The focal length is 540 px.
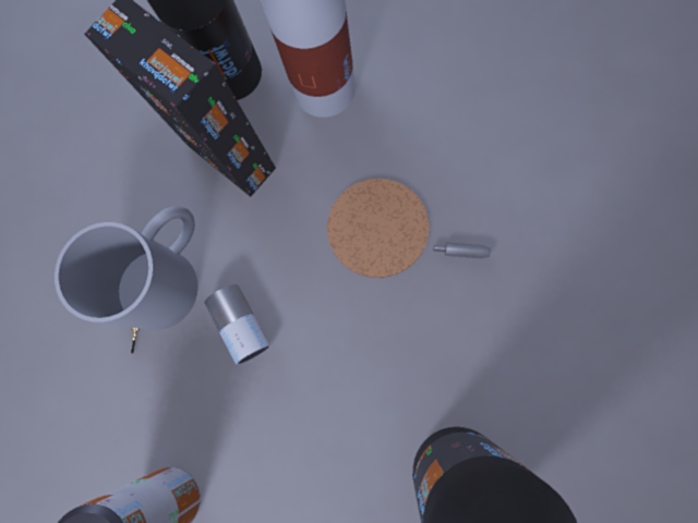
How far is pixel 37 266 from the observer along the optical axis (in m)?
0.51

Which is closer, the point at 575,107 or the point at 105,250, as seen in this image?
the point at 105,250

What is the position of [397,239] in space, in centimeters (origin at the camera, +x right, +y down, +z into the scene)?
(4.3, -2.0, 48.6)

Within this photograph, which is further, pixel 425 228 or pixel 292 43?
pixel 425 228

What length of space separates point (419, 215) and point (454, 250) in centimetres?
4.5

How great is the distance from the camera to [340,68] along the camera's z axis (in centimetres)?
45.0

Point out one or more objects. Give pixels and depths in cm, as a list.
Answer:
- battery (237, 324): 45.4 cm
- coaster (377, 228): 49.0 cm
- mug (120, 274): 49.5 cm
- box (182, 92): 33.2 cm

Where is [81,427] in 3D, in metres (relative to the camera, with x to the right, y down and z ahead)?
(-0.237, 0.147, 0.480)

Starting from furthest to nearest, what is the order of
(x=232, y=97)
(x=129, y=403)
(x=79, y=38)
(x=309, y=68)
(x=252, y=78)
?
1. (x=79, y=38)
2. (x=252, y=78)
3. (x=129, y=403)
4. (x=309, y=68)
5. (x=232, y=97)

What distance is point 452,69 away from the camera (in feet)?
1.70

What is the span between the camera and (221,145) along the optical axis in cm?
40.4

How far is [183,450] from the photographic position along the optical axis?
470 millimetres

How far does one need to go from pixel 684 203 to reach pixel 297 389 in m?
0.38

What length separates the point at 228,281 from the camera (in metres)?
0.49

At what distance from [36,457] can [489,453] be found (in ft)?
1.30

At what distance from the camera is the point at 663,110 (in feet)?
1.62

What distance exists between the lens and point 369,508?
0.45 metres

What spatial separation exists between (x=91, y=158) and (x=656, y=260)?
529 mm
